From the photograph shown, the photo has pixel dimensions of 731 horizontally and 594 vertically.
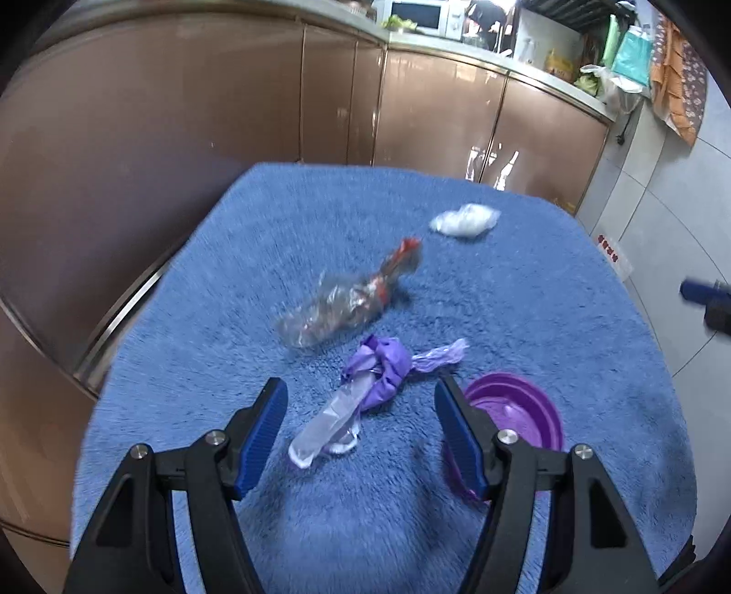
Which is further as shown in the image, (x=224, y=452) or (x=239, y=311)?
(x=239, y=311)

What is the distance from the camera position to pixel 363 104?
75.1 cm

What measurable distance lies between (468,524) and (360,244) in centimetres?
25.0

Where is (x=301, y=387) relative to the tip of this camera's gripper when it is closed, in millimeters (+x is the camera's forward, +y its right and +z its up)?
(41, -38, -16)

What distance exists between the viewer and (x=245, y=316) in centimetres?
20.3

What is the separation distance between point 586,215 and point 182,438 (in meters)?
1.289

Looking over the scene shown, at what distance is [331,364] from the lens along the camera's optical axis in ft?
0.602

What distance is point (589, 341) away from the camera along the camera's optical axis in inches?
8.46

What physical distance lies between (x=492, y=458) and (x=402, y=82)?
3.749ft

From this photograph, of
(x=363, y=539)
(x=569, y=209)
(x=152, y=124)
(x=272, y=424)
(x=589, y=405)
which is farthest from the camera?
(x=569, y=209)

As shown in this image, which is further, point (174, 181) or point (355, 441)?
point (174, 181)

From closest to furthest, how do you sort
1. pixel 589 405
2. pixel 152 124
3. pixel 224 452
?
1. pixel 224 452
2. pixel 589 405
3. pixel 152 124

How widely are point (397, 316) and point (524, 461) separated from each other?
0.525ft

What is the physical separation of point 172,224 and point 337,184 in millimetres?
231

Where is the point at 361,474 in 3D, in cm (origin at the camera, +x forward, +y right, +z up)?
(13.8, 0.0, -9.3)

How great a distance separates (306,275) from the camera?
0.237 meters

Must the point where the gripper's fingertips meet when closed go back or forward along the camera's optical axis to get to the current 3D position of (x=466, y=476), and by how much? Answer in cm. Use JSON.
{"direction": "back", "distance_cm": 5.8}

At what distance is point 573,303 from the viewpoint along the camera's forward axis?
249mm

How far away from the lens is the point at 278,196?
0.328 metres

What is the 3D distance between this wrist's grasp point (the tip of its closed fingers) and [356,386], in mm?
28

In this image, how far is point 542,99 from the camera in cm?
63.6

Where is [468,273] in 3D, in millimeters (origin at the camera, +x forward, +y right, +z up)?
(260, 104, 34)

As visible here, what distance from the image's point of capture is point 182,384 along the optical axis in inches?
6.30

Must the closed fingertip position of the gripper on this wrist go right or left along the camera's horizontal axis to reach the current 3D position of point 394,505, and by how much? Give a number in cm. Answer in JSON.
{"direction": "right", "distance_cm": 1.8}

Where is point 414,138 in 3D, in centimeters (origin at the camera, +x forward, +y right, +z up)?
(94.5, 20.8, 66.6)

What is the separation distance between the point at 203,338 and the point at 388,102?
1078mm
